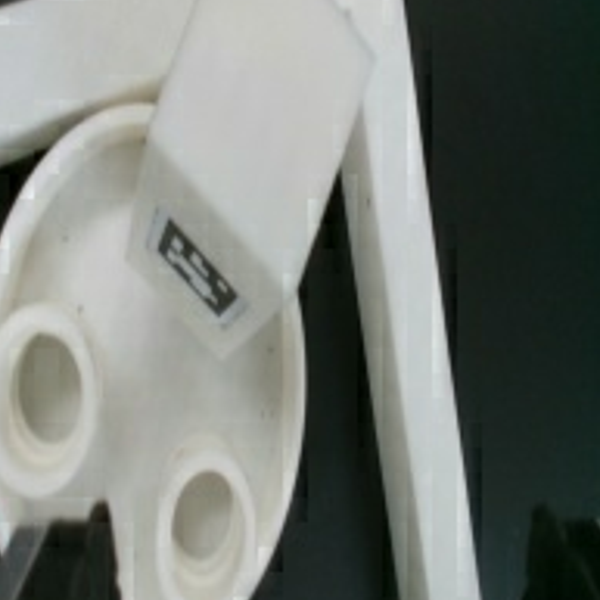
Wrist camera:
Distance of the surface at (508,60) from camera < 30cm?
Yes.
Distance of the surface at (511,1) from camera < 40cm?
Yes.
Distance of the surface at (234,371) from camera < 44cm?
Yes.
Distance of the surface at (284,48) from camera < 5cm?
No.
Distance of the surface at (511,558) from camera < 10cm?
No.
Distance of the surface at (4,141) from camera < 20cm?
Yes.
